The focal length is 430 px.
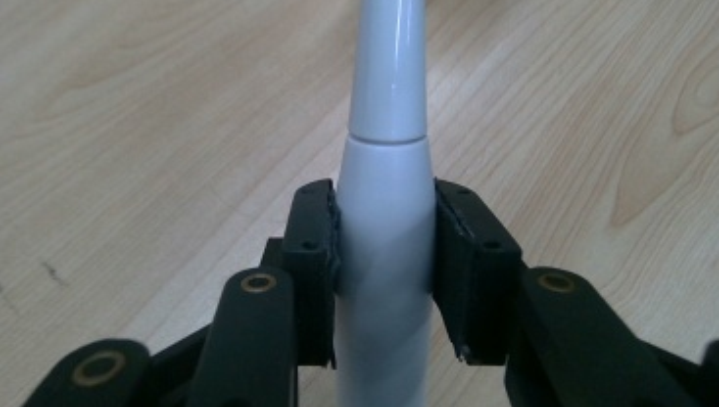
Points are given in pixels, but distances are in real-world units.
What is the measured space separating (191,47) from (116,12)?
46 millimetres

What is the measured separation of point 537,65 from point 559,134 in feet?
0.118

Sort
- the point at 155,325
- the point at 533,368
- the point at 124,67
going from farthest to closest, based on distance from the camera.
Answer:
the point at 124,67 → the point at 155,325 → the point at 533,368

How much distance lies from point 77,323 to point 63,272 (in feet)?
0.076

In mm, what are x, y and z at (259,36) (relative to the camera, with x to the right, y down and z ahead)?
(-50, -84, 207)

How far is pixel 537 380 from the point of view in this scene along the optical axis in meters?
0.068

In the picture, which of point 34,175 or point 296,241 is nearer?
point 296,241

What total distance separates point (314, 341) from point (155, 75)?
0.176m

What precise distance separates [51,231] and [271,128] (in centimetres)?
10.9

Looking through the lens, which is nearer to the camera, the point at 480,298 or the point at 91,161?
the point at 480,298

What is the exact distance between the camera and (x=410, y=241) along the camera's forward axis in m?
0.093

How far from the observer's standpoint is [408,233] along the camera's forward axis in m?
0.092

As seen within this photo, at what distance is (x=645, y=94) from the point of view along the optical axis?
208 mm

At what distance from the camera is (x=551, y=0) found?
0.713ft

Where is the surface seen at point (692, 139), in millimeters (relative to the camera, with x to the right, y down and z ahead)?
(155, -30, 204)

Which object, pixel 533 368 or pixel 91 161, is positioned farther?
pixel 91 161

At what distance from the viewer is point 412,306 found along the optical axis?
0.322ft

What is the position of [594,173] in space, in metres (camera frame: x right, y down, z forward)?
(0.107, -0.014, 0.199)

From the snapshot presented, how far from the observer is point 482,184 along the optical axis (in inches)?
7.68

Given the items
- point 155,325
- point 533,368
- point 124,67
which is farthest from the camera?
point 124,67

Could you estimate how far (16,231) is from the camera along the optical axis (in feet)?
0.595

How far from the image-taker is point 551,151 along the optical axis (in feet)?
0.656

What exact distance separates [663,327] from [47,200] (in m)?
0.275
